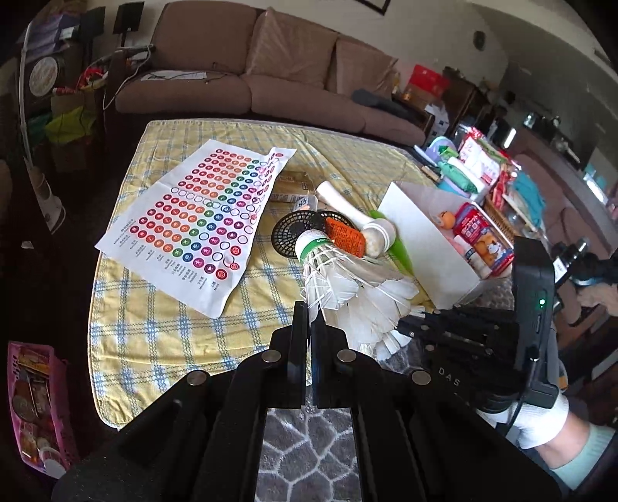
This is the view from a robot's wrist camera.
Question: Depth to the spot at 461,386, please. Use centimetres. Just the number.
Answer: 10.4

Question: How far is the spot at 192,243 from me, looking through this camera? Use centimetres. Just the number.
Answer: 22.3

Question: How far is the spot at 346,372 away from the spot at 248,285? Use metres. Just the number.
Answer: 0.163

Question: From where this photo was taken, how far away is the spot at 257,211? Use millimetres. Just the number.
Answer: 268

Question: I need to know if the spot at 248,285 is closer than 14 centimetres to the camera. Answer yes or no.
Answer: no

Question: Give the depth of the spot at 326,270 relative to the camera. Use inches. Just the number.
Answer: 5.3

